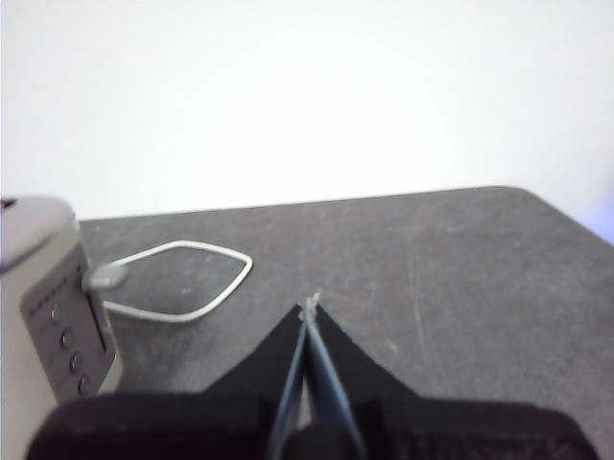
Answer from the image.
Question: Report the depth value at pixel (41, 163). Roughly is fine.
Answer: approximately 74 cm

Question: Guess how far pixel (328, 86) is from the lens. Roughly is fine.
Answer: approximately 70 cm

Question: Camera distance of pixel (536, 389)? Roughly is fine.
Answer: approximately 36 cm

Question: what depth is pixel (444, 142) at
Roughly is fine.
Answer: approximately 75 cm

